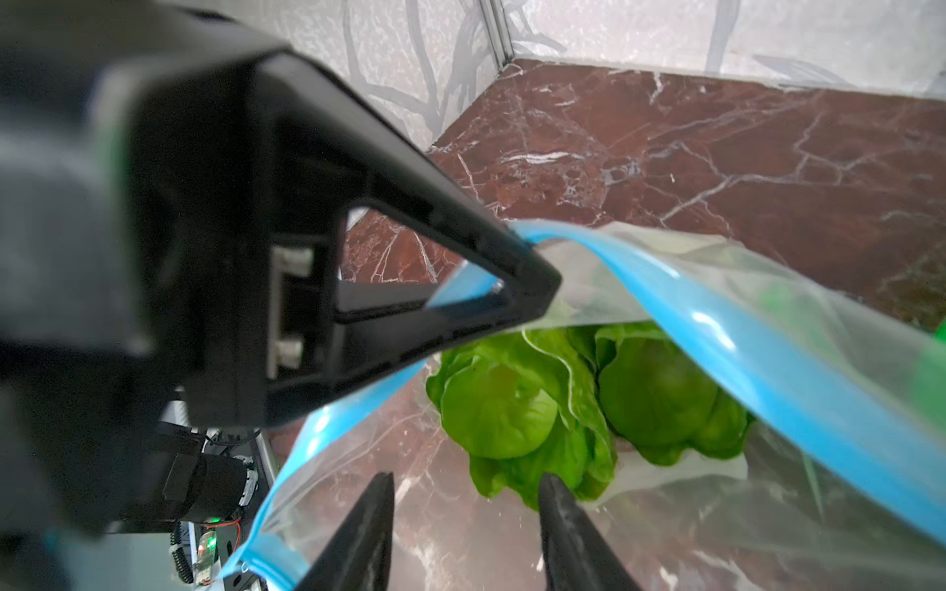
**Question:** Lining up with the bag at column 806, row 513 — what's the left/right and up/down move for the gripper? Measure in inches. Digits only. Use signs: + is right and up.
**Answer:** [9, -5]

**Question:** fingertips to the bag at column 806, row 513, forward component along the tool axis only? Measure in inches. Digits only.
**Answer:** 3

